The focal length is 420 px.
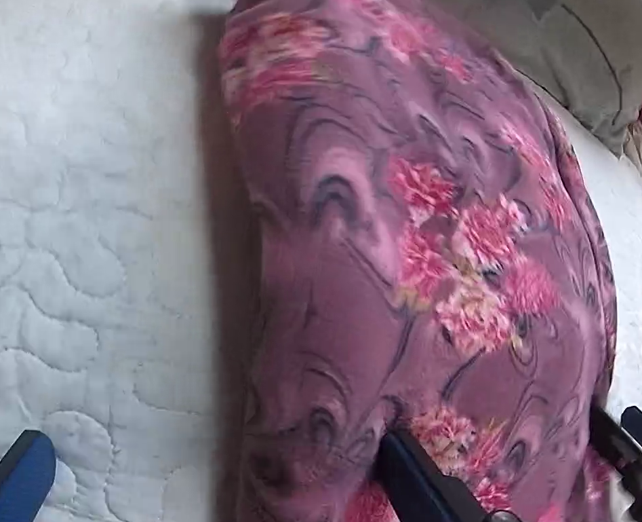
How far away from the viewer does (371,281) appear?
0.356ft

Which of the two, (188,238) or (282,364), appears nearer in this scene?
(282,364)

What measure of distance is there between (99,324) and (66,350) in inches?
0.55

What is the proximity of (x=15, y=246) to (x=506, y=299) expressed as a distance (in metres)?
0.173

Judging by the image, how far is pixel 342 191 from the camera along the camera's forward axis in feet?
0.372

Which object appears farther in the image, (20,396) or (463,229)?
(463,229)

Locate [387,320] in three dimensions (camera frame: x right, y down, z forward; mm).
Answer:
(18, 15, 108)

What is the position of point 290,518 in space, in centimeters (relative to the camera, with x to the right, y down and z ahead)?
(-0.5, 6.4, 9.0)

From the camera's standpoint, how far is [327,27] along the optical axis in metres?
0.143

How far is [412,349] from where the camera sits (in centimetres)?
11.4

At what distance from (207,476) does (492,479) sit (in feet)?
0.338

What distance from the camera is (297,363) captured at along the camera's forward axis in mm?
99

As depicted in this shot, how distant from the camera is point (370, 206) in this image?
0.117 metres

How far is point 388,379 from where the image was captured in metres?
0.107

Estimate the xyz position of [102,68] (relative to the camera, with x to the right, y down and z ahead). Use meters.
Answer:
(-0.092, -0.091, 0.155)

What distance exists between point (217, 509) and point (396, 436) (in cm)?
6.0

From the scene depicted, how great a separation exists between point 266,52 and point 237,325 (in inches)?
3.82

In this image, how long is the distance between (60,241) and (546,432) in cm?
19.8

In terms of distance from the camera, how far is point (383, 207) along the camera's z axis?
12.1 cm

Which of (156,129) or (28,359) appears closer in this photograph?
(28,359)

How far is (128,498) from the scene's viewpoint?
10.0 centimetres
